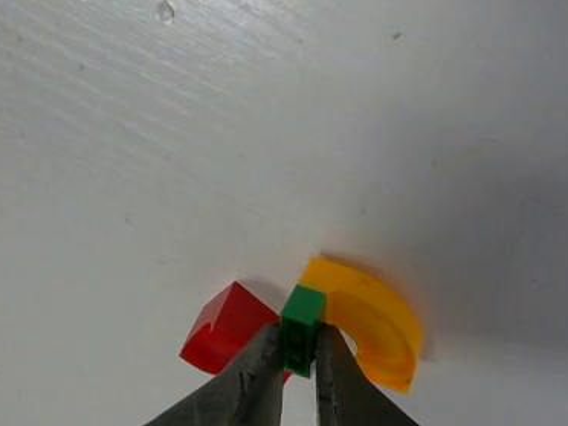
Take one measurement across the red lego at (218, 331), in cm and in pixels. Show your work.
Actual size ≈ 2.5 cm
Edge pixels: (186, 361), (258, 297)
Apparent size = √((258 − 186)² + (361 − 297)²) = 96 px
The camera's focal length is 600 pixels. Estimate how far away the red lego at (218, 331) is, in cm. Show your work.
Distance = focal length × actual size / apparent size = 600 × 2.5 / 96 = 15.6 cm
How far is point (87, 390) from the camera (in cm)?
20.6
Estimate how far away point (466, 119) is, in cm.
12.1
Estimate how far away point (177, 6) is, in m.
0.12
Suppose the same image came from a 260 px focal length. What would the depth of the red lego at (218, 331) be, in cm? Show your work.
Distance = focal length × actual size / apparent size = 260 × 2.5 / 96 = 6.8 cm
